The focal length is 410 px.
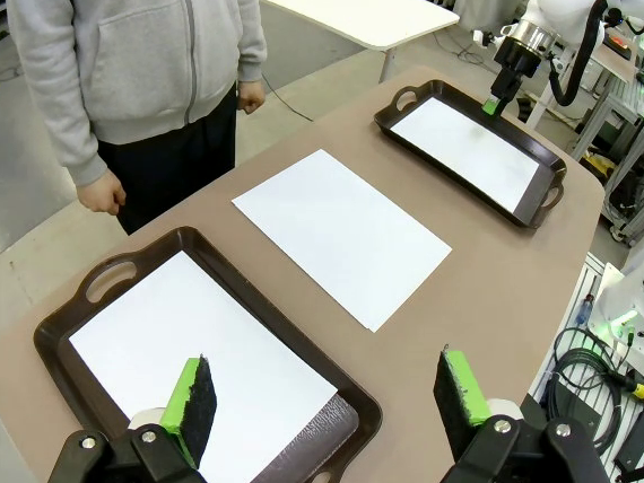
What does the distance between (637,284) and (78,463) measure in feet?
3.156

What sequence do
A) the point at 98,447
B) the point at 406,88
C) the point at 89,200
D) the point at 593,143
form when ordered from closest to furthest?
the point at 98,447
the point at 89,200
the point at 406,88
the point at 593,143

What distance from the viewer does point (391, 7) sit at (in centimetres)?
129.0

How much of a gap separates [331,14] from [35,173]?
1678 mm

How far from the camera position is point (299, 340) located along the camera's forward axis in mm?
508

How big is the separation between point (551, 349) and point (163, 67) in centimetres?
88.6

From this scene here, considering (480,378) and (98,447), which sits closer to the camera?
(98,447)

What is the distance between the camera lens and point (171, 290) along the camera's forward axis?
1.757ft

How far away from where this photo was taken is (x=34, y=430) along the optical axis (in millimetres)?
392

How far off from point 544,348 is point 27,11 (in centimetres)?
91.9

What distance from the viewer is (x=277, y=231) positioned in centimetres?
62.6

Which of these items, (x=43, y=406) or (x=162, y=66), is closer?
(x=43, y=406)

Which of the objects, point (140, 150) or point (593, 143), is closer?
point (140, 150)

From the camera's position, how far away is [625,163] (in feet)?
5.656

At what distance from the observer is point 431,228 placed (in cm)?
67.4

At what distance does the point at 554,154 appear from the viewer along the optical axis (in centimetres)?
81.4

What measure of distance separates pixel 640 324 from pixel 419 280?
580 mm

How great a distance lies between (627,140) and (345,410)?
2630 millimetres

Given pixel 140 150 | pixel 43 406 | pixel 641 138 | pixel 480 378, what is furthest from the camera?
pixel 641 138

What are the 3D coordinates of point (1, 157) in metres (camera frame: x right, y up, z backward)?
(-1.828, 0.480, -1.788)

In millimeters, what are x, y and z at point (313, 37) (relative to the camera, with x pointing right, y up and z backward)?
(-58, 1568, -2876)

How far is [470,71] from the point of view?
2904 millimetres

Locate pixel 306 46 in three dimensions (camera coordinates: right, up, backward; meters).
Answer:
(-0.106, 1.435, -2.776)
